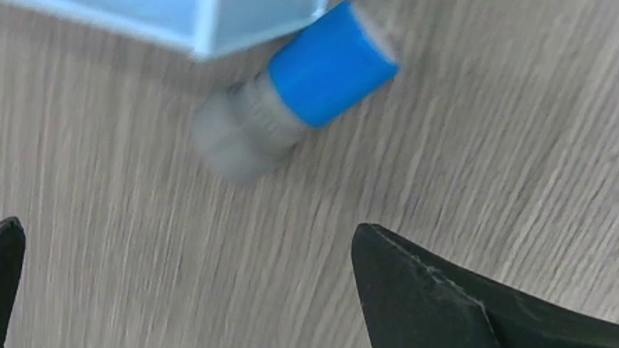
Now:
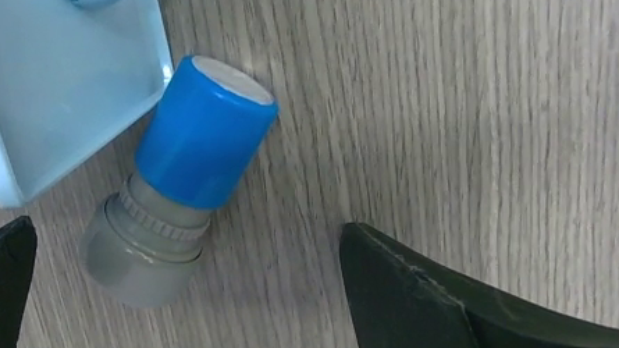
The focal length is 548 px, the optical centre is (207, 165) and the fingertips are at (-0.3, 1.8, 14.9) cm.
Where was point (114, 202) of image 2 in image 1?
[238, 90]
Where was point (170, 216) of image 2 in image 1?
[280, 118]
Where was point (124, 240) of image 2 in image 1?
[235, 122]
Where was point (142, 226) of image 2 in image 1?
[254, 117]
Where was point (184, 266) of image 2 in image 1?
[269, 158]
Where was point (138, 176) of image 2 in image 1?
[267, 78]
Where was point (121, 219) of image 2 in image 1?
[240, 105]
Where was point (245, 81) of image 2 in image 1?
[381, 38]
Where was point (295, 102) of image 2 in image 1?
[412, 72]
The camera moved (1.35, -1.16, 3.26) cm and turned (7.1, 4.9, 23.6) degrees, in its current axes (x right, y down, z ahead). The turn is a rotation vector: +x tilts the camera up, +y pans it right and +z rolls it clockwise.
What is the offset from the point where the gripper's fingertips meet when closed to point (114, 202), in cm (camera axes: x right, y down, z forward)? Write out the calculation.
Match in image 1: (238, 90)
Lens distortion: small
With the camera's turn undone = (238, 90) rotated by (-7.1, -4.9, -23.6) degrees = (174, 160)
Parallax in x = 174 - 114 = 60 px
Pixels from centre = 174 - 207 = -33 px
Depth = (focal length * move right - pixels from centre * move ahead) / parallax = (548 * 1.35 - (-33) * 3.26) / 60 = (739.8 - (-107.58)) / 60 = 847.38 / 60 = 14.1 cm
Right of the camera = (x - centre x) * depth / focal length = (114 - 207) * 14.1 / 548 = -2.4 cm
Down from the camera = (y - centre y) * depth / focal length = (202 - 165) * 14.1 / 548 = 1.0 cm
Offset = (right, down, depth) - fingertips = (-2.4, 1.0, 14.1) - (-0.3, 1.8, 14.9) = (-2.1, -0.8, -0.8) cm
Between the fingers? maybe
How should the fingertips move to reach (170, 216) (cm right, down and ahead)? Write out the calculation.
Match in image 1: (280, 118)
Lens distortion: small
With the camera's turn undone = (280, 118) rotated by (-7.1, -4.9, -23.6) degrees = (223, 169)
Parallax in x = 223 - 170 = 53 px
Pixels from centre = 223 - 207 = 16 px
Depth = (focal length * move right - pixels from centre * move ahead) / parallax = (548 * 1.35 - 16 * 3.26) / 53 = (739.8 - 52.16) / 53 = 687.64 / 53 = 13.0 cm
Right of the camera = (x - centre x) * depth / focal length = (170 - 207) * 13.0 / 548 = -0.9 cm
Down from the camera = (y - centre y) * depth / focal length = (216 - 165) * 13.0 / 548 = 1.2 cm
Offset = (right, down, depth) - fingertips = (-0.9, 1.2, 13.0) - (-0.3, 1.8, 14.9) = (-0.6, -0.6, -1.9) cm
Between the fingers? no
